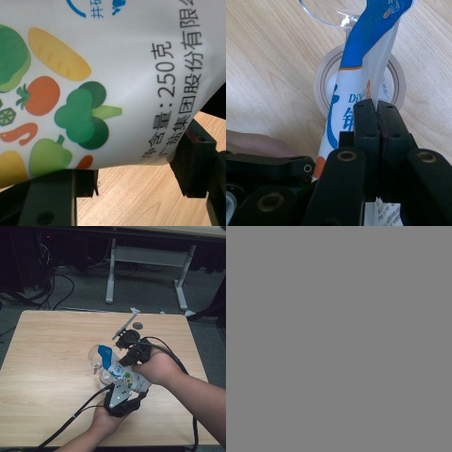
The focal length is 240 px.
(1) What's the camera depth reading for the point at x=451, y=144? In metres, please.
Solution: 0.283 metres
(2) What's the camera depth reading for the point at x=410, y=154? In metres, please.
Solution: 0.075 metres
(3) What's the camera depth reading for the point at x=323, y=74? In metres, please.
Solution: 0.202 metres
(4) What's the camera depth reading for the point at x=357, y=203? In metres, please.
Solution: 0.055 metres
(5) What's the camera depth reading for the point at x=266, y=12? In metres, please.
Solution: 0.302 metres
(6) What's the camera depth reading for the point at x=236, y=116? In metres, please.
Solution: 0.300 metres
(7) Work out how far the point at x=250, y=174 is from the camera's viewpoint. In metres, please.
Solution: 0.142 metres
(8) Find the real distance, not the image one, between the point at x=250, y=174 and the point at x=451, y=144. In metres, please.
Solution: 0.238 metres
